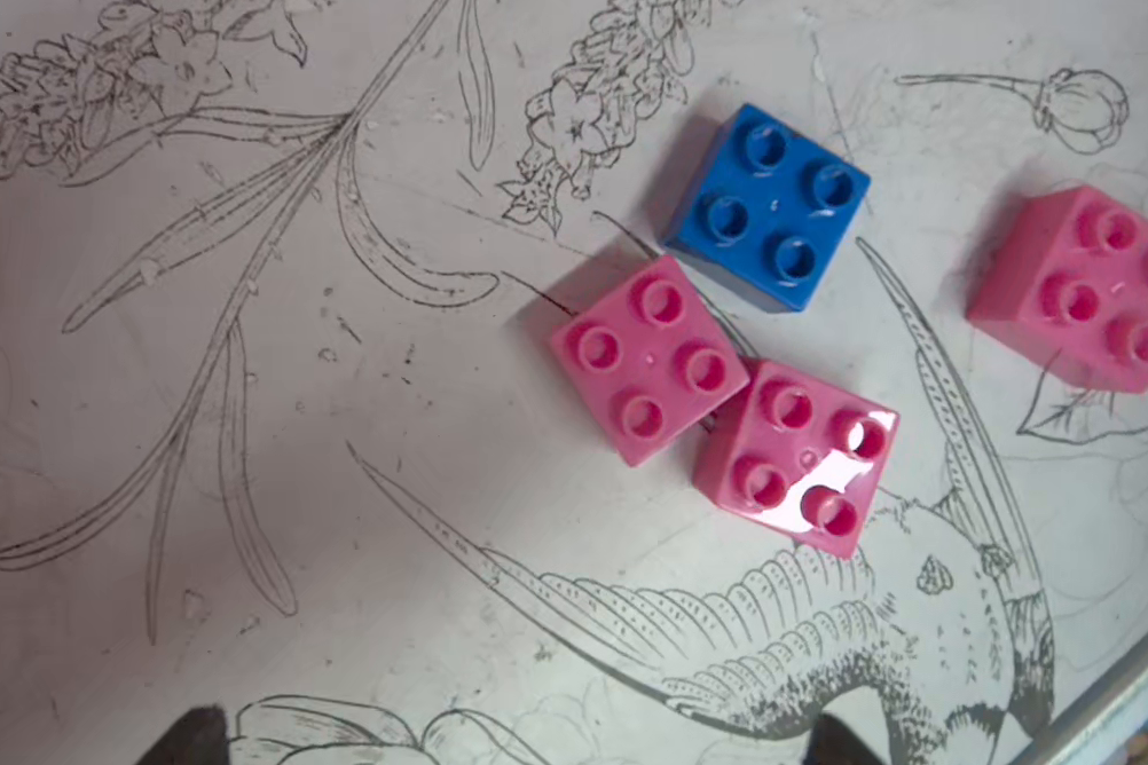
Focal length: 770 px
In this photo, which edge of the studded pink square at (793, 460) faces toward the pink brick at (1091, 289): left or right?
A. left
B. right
B
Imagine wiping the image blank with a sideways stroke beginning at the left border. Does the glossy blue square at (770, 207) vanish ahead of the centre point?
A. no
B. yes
A
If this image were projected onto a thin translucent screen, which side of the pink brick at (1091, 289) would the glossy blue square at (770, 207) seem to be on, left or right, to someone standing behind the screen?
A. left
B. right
B
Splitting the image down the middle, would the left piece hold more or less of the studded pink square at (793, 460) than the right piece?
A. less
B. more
A
